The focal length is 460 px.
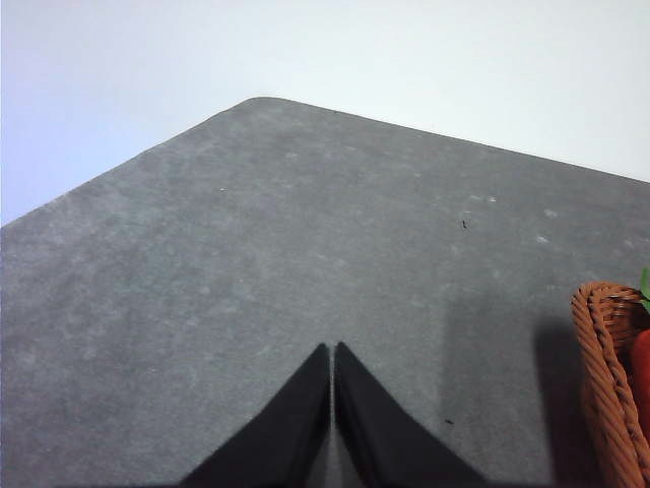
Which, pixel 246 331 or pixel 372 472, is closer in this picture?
pixel 372 472

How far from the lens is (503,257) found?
0.439 metres

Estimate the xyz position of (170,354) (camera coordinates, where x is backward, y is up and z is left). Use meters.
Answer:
(-0.279, -0.067, 0.101)

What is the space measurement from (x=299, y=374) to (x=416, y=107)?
2.221 feet

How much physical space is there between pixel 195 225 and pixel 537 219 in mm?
371

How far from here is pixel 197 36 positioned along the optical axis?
740 mm

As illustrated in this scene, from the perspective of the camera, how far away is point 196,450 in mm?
230

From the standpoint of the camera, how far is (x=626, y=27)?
0.607m

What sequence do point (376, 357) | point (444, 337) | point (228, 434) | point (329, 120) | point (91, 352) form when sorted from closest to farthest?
point (228, 434) → point (91, 352) → point (376, 357) → point (444, 337) → point (329, 120)

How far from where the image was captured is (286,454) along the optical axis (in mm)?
75

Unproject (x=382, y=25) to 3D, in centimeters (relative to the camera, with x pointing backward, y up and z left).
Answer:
(-67.8, 31.8, -6.5)

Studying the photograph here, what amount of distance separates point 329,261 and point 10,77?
2.570 feet

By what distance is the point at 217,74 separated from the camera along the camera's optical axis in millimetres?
764

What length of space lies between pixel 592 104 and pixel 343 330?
0.560m

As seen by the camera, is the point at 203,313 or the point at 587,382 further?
the point at 203,313

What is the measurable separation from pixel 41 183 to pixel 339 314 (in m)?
0.832

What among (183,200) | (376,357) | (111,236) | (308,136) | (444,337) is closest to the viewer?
(376,357)

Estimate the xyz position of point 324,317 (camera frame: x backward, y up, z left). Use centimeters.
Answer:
(-32.8, -5.3, 1.0)

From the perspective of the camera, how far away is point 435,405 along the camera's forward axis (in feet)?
0.911

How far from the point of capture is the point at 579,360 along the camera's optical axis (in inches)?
13.08

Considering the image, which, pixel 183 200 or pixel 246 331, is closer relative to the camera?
pixel 246 331

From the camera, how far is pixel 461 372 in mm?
304
